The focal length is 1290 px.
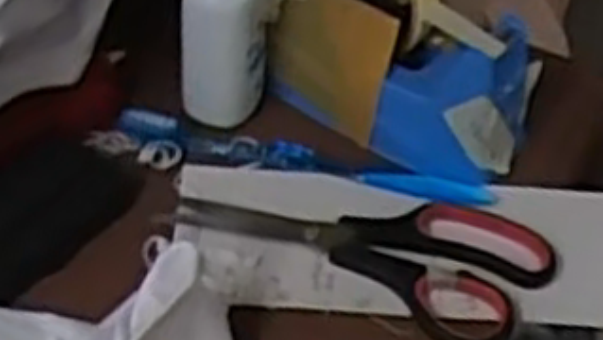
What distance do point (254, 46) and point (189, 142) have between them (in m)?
0.058

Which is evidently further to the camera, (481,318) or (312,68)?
(312,68)

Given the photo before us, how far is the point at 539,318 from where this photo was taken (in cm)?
57.6

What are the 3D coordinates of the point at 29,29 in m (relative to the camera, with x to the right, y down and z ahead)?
(-0.126, -0.065, 0.593)

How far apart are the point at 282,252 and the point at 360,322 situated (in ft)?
0.164

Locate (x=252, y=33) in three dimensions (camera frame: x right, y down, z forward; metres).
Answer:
(-0.023, -0.065, 0.610)

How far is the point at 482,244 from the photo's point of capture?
0.599 metres

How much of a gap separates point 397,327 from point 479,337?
3.6cm

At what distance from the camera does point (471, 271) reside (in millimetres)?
586

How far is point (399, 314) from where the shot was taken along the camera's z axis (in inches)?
22.51

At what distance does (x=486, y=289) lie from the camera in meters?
0.581

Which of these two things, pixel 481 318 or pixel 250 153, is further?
pixel 250 153

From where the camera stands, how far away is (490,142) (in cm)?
61.4

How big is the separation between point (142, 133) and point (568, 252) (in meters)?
0.210

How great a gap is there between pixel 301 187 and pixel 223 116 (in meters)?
0.056

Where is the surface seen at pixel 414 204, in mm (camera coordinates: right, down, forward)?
(54, 17, 614)

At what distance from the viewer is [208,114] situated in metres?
0.637

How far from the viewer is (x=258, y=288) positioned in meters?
0.578

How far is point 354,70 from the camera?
2.049ft

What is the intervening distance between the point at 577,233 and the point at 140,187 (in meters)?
0.209
